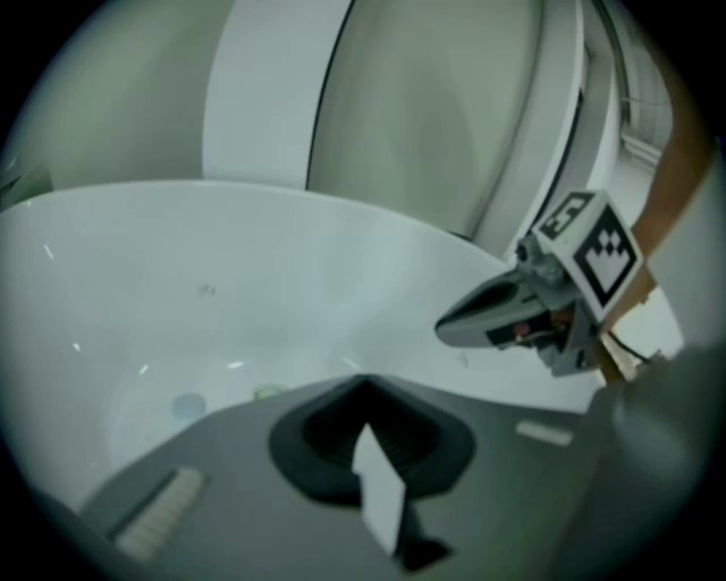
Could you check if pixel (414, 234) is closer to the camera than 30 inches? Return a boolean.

true

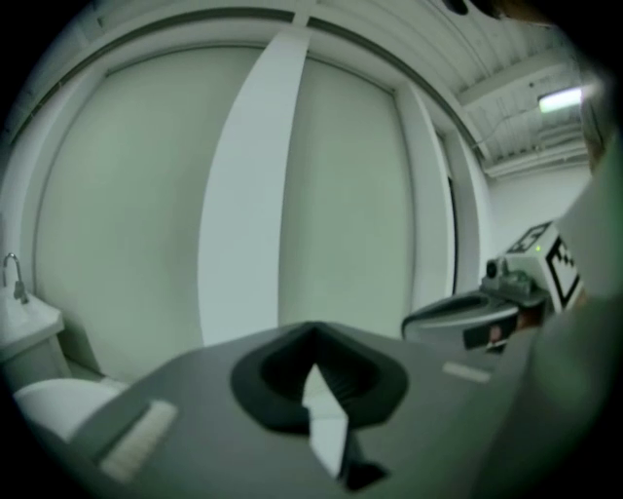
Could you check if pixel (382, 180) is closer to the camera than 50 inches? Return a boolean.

true

